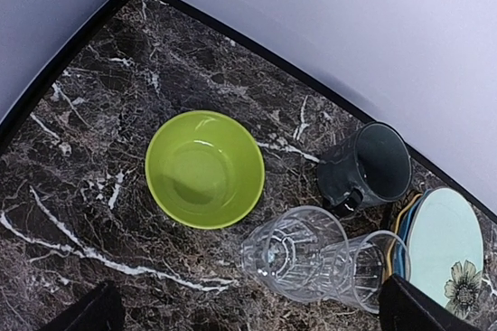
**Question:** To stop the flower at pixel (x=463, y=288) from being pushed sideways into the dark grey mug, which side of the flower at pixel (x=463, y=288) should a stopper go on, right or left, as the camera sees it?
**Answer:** left

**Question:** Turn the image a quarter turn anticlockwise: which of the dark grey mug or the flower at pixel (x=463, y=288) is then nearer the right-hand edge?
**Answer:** the flower

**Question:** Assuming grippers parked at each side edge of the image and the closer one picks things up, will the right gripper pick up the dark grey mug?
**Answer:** yes

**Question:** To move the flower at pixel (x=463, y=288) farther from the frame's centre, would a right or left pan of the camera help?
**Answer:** left

